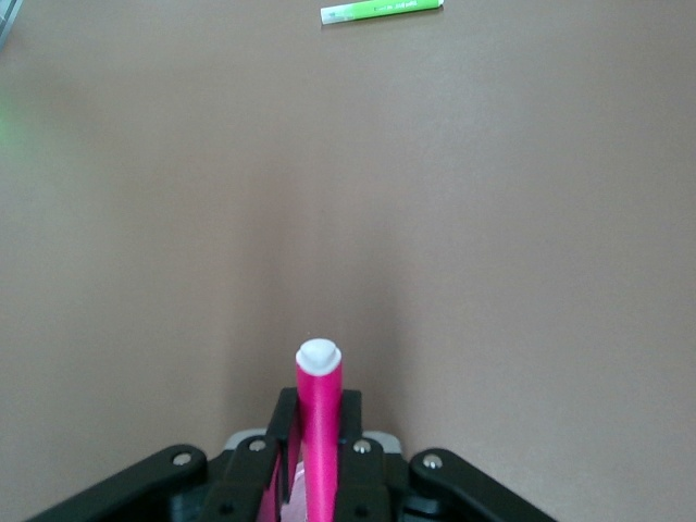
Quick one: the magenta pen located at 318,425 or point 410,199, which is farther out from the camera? point 410,199
